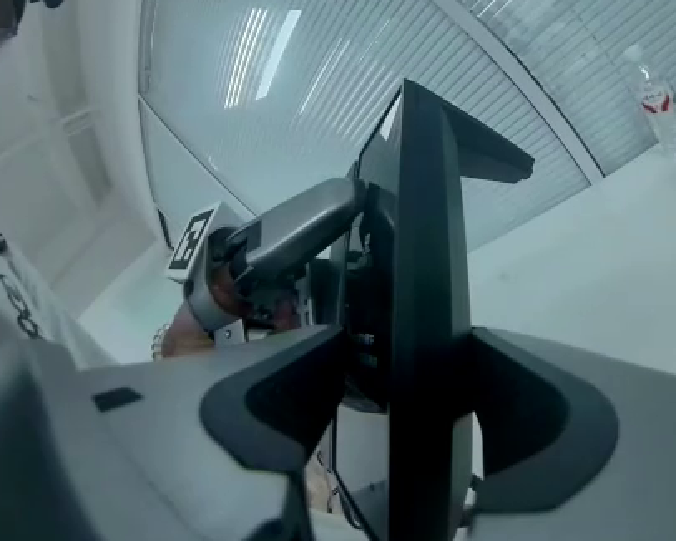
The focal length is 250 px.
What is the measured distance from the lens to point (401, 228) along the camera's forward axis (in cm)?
10.0

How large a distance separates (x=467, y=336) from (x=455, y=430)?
0.041m

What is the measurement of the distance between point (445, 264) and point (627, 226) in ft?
1.523

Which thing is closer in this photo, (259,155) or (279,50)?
(279,50)

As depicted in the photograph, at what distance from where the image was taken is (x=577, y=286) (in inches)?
12.22

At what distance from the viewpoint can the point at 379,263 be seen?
0.371 feet

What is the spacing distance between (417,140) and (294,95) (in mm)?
703

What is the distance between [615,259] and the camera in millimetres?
253

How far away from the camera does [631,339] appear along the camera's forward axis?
0.191 m

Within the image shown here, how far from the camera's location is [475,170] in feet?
0.407

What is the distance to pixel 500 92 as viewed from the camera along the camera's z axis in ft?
1.170

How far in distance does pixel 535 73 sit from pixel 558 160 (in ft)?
0.698

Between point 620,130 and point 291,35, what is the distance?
33.21 inches

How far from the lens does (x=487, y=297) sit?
0.517 m

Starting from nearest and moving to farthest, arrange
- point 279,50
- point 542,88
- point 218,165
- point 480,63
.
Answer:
1. point 542,88
2. point 480,63
3. point 279,50
4. point 218,165

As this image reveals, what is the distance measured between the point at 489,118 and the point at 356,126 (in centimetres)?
35.2

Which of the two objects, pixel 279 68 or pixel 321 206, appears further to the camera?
pixel 279 68

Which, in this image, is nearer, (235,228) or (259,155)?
(235,228)

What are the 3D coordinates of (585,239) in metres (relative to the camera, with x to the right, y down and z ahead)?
(0.458, -0.033, 0.325)

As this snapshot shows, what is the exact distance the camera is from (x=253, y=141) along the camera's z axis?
33.69 inches

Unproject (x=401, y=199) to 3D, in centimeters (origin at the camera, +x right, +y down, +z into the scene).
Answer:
(2.6, -2.9, 10.0)

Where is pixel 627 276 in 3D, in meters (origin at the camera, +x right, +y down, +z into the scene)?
(0.422, 0.040, 0.225)

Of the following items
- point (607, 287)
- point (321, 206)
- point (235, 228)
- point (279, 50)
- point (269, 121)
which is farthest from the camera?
point (269, 121)
